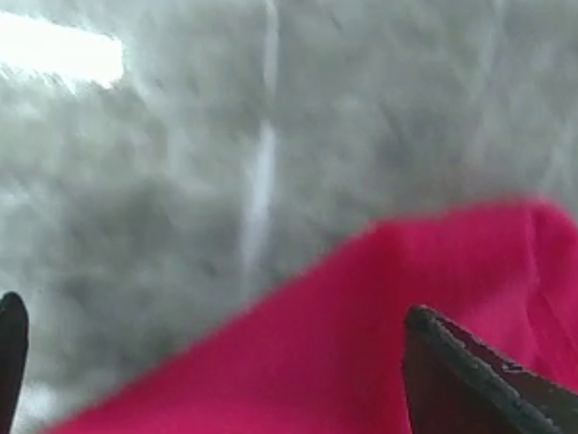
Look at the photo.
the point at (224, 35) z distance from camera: 16.0 cm
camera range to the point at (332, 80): 16.5 cm
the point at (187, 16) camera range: 15.8 cm
